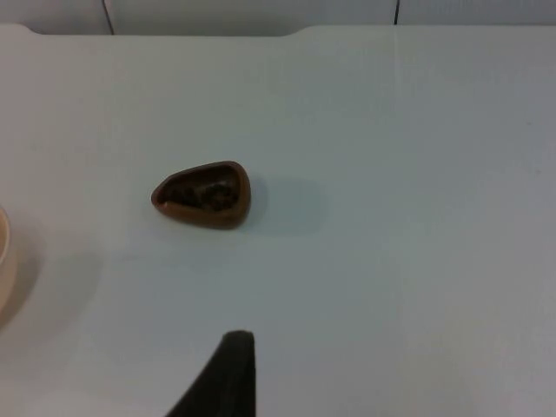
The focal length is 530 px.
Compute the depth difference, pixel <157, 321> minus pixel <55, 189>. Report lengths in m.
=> -0.104
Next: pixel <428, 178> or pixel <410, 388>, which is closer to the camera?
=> pixel <410, 388>
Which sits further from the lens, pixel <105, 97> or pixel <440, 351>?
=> pixel <105, 97>
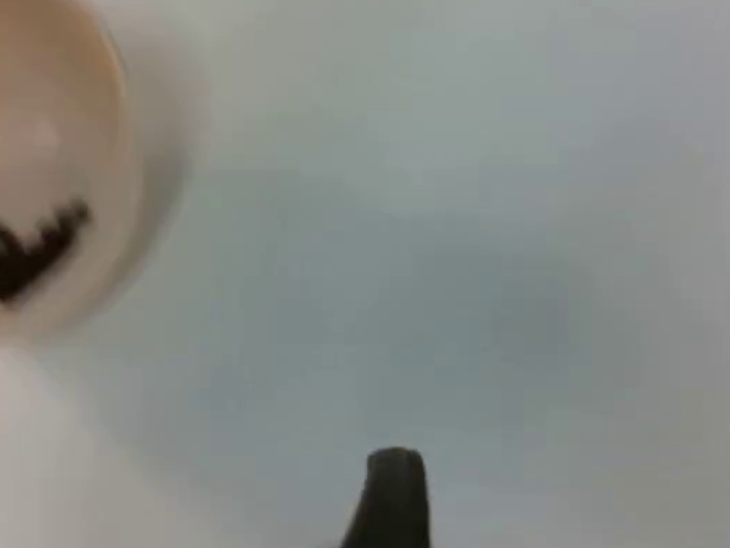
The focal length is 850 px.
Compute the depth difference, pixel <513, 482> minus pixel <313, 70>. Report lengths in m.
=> -0.052
